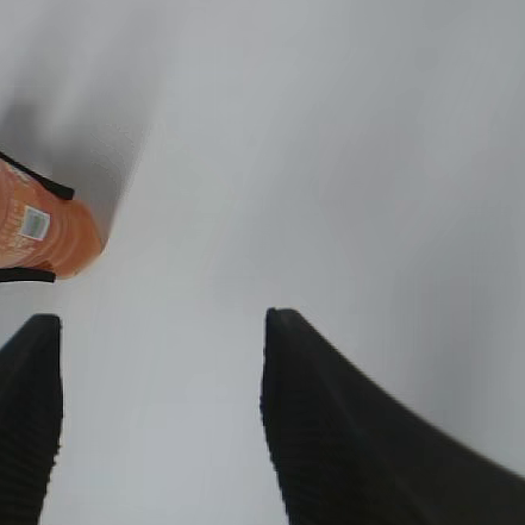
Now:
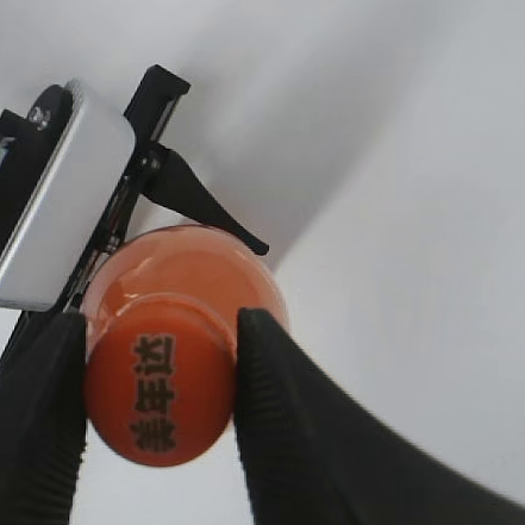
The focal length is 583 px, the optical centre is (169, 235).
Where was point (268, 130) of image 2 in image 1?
[77, 125]
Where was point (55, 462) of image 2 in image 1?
on the gripper
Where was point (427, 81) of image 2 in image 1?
[170, 59]
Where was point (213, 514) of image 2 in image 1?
[117, 420]
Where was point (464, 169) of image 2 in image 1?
[213, 108]
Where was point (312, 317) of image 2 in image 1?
[145, 244]
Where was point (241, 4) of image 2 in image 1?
[35, 50]
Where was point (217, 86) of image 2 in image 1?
[35, 107]
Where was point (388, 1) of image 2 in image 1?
[129, 18]
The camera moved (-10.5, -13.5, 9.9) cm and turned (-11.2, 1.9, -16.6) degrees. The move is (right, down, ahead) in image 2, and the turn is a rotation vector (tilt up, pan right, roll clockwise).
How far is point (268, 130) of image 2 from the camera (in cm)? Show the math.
Match in image 1: (77, 125)
Lens distortion: small
With the camera's turn undone = (77, 125) rotated by (11.2, -1.9, 16.6) degrees = (106, -25)
Parallax in x = 106 − 268 = -162 px
Pixels from centre = 106 − 169 = -63 px
Depth = (focal length × move right − pixels from centre × move ahead) ÷ parallax = (583 × (-10.5) − (-63) × 9.9) ÷ (-162) = (-6121.5 − (-623.7)) ÷ (-162) = -5497.8 ÷ (-162) = 33.9 cm
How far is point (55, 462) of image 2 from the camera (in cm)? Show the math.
Match in image 1: it moves with the camera, so can't triangulate
Depth ≈ 8.9 cm
